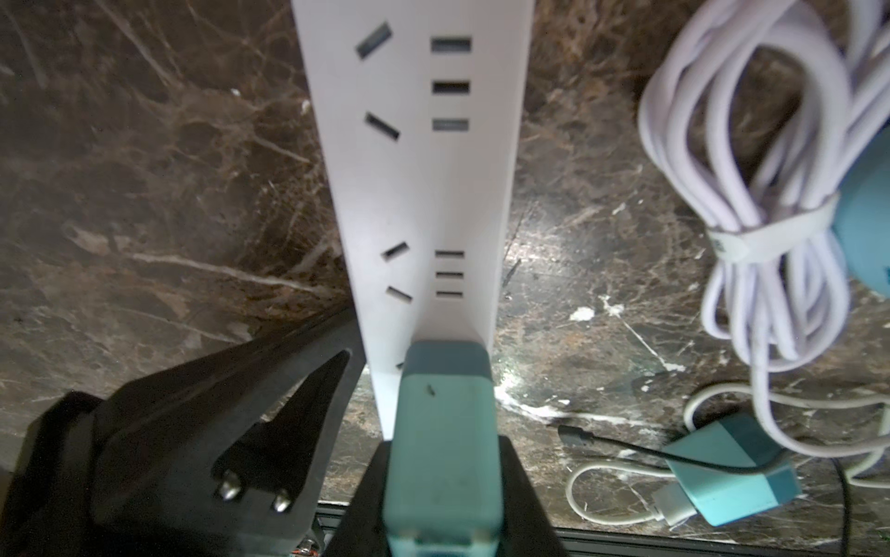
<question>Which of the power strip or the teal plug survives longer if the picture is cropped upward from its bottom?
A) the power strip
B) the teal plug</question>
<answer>A</answer>
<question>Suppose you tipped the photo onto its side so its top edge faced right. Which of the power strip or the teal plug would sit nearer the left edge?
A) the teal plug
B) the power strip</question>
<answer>A</answer>
